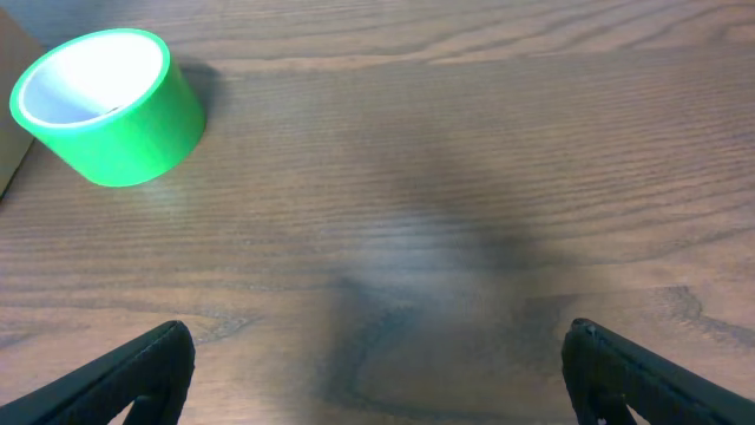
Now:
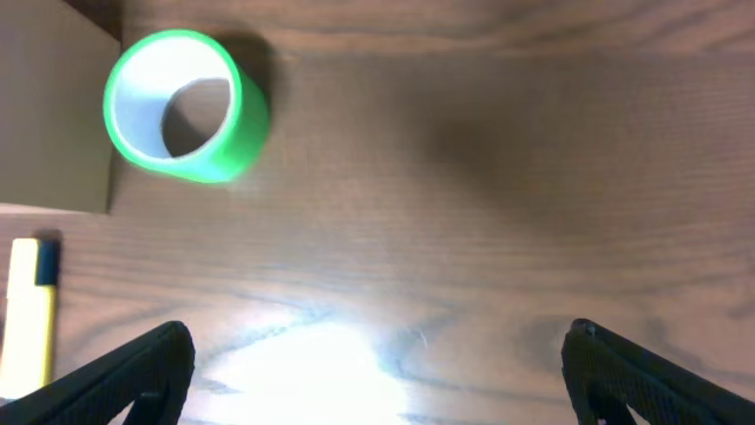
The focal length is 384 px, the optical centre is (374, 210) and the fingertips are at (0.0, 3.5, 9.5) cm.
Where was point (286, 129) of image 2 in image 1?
[220, 134]
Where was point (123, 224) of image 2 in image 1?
[3, 237]
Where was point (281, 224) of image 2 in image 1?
[201, 222]
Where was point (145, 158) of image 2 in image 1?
[44, 125]
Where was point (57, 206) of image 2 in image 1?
out of view
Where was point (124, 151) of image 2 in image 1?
[21, 120]
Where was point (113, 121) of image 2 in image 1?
[20, 97]
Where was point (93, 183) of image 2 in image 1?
out of view
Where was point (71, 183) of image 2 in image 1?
out of view
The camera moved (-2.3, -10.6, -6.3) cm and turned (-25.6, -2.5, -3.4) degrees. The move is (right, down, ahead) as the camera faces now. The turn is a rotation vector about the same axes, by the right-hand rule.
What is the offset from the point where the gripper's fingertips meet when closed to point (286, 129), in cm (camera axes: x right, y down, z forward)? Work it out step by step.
Same point in image 1: (220, 134)
Lens distortion: small
With the camera's turn undone = (220, 134) rotated by (25.6, 2.5, 3.4) degrees = (218, -85)
Disparity in y = -85 − 129 = -214 px
Pixels from centre = -85 − 210 = -295 px
Depth = (focal length × move down − pixels from centre × move ahead) / disparity = (384 × (-10.6) − (-295) × (-6.3)) / (-214) = (-4070.4 − 1858.5) / (-214) = -5928.9 / (-214) = 27.7 cm
Right of the camera = (x − centre x) × depth / focal length = (286 − 374) × 27.7 / 384 = -6.3 cm
Down from the camera = (y − centre y) × depth / focal length = (129 − 210) × 27.7 / 384 = -5.8 cm
Offset = (right, down, depth) − fingertips = (-6.3, -5.8, 27.7) − (0.0, 3.5, 9.5) = (-6.3, -9.3, 18.2) cm
Would closing now pinch that exact spot? no
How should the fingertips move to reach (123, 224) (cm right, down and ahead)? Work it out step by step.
Same point in image 1: (3, 237)
Lens distortion: small
With the camera's turn undone = (3, 237) rotated by (25.6, 2.5, 3.4) degrees = (9, 37)
Disparity in y = 37 − 224 = -187 px
Pixels from centre = 37 − 210 = -173 px
Depth = (focal length × move down − pixels from centre × move ahead) / disparity = (384 × (-10.6) − (-173) × (-6.3)) / (-187) = (-4070.4 − 1089.9) / (-187) = -5160.3 / (-187) = 27.6 cm
Right of the camera ≈ -18.2 cm
Down from the camera ≈ 1.0 cm
Offset = (right, down, depth) − fingertips = (-18.2, 1.0, 27.6) − (0.0, 3.5, 9.5) = (-18.2, -2.5, 18.1) cm
Would closing now pinch that exact spot? no
